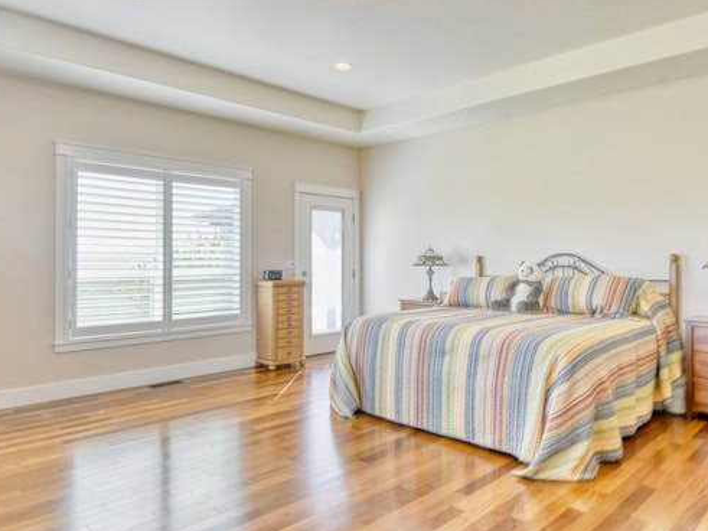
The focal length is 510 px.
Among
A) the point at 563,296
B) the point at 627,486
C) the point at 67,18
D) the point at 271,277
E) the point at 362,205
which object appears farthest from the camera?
the point at 362,205

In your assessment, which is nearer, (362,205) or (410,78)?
(410,78)

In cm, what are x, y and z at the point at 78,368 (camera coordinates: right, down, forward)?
(-232, 87, 432)

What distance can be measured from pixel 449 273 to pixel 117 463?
150 inches

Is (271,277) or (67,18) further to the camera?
(271,277)

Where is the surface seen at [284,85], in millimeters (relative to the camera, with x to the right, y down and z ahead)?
(-657, -1707, 4832)

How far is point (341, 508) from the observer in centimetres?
235

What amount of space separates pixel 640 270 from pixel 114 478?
409cm

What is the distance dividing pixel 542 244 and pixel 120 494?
13.2 ft

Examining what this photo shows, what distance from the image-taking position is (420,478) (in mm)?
2688

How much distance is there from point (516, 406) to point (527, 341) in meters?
0.37

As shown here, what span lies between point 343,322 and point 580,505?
14.0ft

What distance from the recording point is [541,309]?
4258 millimetres

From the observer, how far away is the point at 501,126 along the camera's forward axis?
5.18 metres

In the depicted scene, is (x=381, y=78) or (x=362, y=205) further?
(x=362, y=205)

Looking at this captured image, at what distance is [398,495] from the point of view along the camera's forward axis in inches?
97.8

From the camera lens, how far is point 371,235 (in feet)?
21.4

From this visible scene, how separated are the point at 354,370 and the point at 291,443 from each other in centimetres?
84

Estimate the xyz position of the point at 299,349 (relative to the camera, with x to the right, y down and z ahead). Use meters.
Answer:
(-0.59, 0.91, 5.54)

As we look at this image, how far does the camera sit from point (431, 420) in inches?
132

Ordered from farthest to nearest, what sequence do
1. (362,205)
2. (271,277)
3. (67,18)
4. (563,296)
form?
(362,205)
(271,277)
(563,296)
(67,18)

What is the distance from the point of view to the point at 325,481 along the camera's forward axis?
104 inches

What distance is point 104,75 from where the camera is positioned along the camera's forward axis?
3942 millimetres
